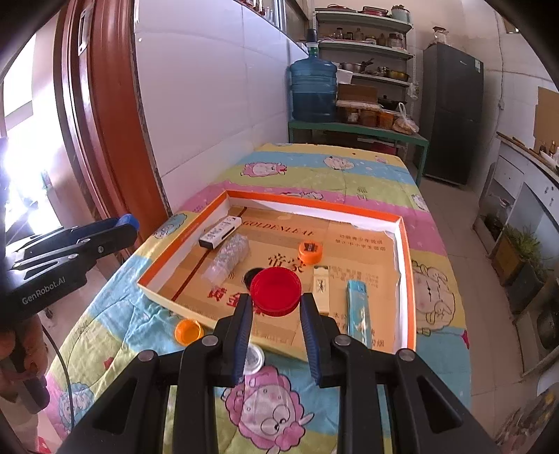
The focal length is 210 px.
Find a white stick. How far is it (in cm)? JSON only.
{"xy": [220, 232], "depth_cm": 29.7}
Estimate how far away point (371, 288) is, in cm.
23.0
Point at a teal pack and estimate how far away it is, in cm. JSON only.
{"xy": [359, 313], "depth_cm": 19.7}
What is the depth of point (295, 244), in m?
0.29
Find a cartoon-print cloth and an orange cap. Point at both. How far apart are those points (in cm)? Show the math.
Cartoon-print cloth: at (314, 168), depth ≈ 51.8 cm
Orange cap: at (310, 251), depth ≈ 26.0 cm
Offset in the image plane ≈ 21.1 cm
Depth offset = 51.8 - 26.0 = 25.8 cm
Straight-line distance = √(offset in the image plane² + depth offset²) = √(21.1² + 25.8²) = 33.3 cm
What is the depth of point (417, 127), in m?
0.91
